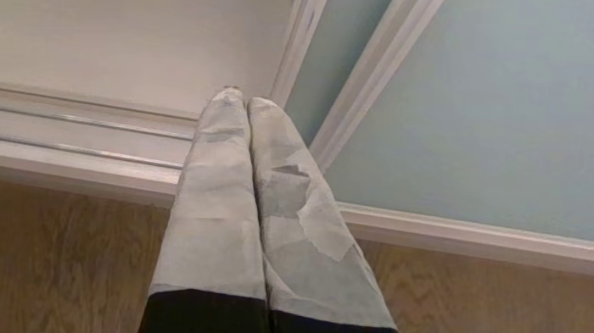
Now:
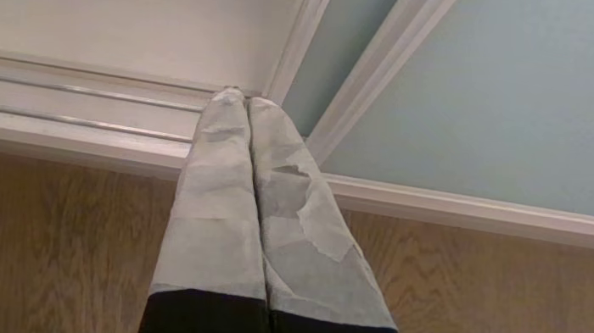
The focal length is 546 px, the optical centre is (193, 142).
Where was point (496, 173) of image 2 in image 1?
[481, 195]
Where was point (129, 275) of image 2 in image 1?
[128, 301]
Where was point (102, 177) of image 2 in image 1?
[101, 205]
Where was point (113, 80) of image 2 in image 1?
[113, 111]
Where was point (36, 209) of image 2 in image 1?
[37, 236]
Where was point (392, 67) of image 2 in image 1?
[374, 90]
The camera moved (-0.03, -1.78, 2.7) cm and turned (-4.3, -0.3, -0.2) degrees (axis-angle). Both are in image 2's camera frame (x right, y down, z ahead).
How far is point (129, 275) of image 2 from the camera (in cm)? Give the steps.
Same point in image 1: (128, 301)
Lens distortion: small
With the camera's turn undone = (128, 301) rotated by (4.3, 0.3, 0.2) degrees = (132, 257)
Parallax in y = 257 - 275 = -18 px
Pixels from centre = 257 - 142 = 115 px
Depth = (focal length * move down - pixels from centre * move ahead) / parallax = (546 * (-1.78) - 115 * 2.7) / (-18) = (-971.88 - 310.5) / (-18) = -1282.38 / (-18) = 71.2 cm
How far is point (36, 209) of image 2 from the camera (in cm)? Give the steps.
Same point in image 1: (37, 236)
Lens distortion: small
With the camera's turn undone = (37, 236) rotated by (4.3, 0.3, 0.2) degrees = (41, 194)
Parallax in y = 194 - 209 = -15 px
Pixels from centre = 194 - 142 = 52 px
Depth = (focal length * move down - pixels from centre * move ahead) / parallax = (546 * (-1.78) - 52 * 2.7) / (-15) = (-971.88 - 140.4) / (-15) = -1112.28 / (-15) = 74.2 cm
